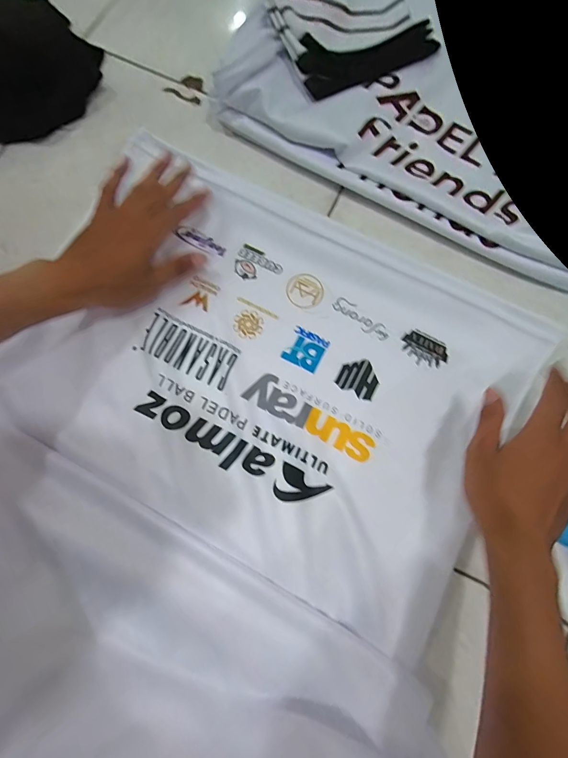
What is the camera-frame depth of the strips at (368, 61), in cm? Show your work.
Opposite edges: (299, 71), (430, 28)
True size across the view ≈ 15.8 cm
Size in pixels = √((430 - 299)² + (71 - 28)²) = 138 px
Focal length ≈ 360 px
Depth = focal length × true size / size in pixels = 360 × 15.8 / 138 = 41.2 cm
